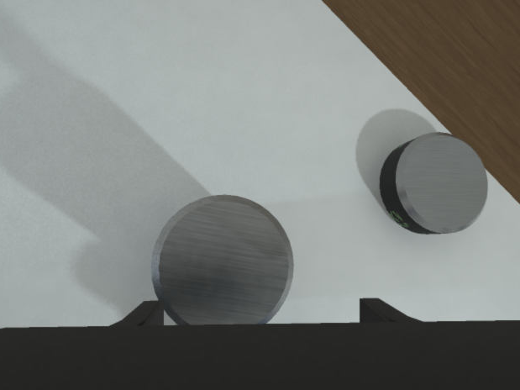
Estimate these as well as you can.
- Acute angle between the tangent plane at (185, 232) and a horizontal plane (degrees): 0
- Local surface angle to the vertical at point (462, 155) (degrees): 90
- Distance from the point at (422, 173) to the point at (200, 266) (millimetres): 206
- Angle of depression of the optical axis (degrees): 76
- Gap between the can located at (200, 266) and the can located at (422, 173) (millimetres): 119
